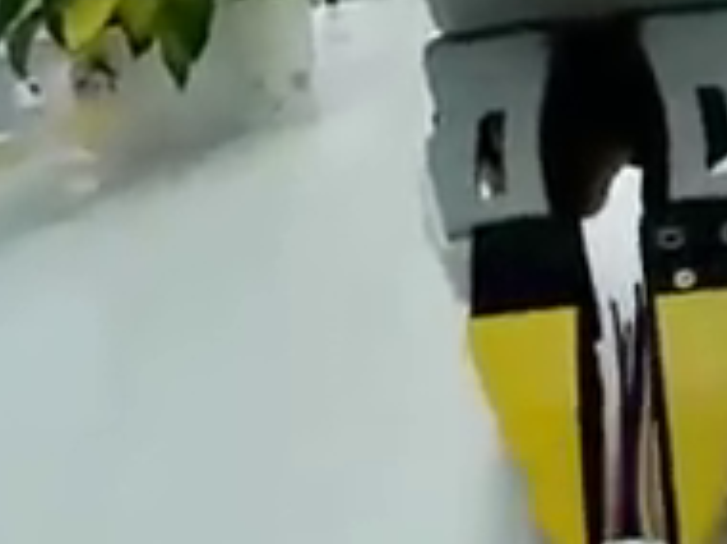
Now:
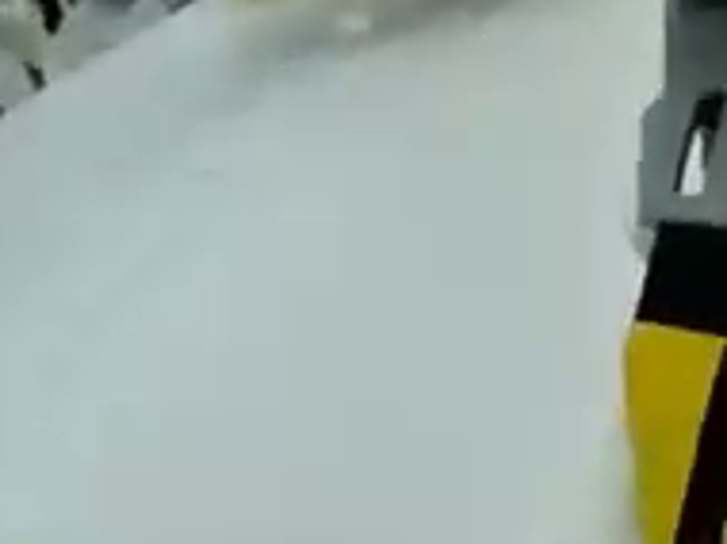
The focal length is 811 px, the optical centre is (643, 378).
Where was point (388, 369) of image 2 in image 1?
[2, 524]
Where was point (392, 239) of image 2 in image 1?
[32, 411]
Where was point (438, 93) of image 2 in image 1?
[107, 266]
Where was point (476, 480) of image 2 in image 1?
out of view
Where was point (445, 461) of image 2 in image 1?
out of view
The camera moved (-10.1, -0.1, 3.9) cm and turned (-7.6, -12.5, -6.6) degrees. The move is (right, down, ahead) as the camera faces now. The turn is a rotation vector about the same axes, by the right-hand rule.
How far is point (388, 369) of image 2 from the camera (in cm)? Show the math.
Match in image 1: (2, 524)
Lens distortion: too large to triangulate
Estimated depth ≈ 22.0 cm
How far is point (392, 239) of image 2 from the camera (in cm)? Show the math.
Match in image 1: (32, 411)
Lens distortion: too large to triangulate
Estimated depth ≈ 28.0 cm
